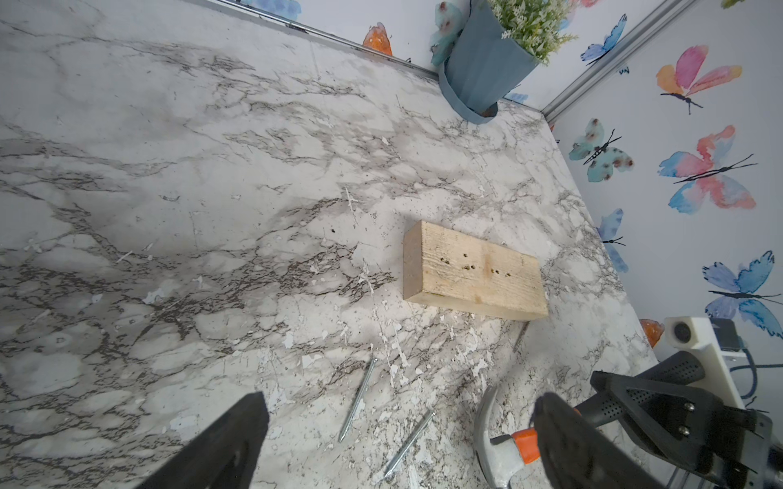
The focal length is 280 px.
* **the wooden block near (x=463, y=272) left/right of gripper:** Right.
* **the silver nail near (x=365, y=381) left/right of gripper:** Left.
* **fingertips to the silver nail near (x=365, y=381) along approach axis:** 11cm.
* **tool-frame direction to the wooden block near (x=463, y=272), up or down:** Down.
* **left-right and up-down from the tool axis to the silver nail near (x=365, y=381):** 3cm left and 13cm down.
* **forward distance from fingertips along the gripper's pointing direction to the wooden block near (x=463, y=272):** 20cm.
